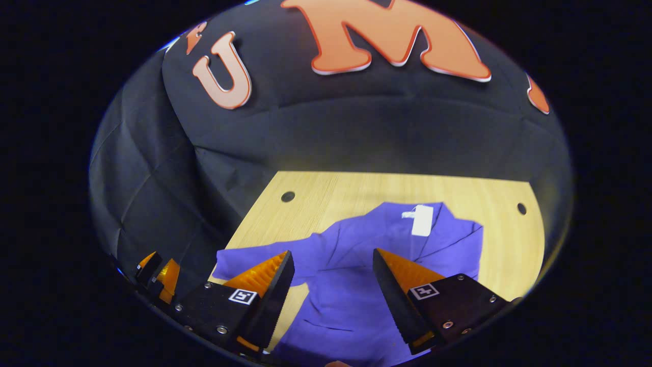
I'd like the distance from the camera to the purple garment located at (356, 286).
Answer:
270mm.
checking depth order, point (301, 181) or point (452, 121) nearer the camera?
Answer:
Point (452, 121).
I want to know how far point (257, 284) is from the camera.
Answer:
86mm.
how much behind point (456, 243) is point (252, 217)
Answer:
252mm.
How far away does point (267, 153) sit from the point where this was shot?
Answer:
592mm.
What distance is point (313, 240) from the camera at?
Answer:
404mm.
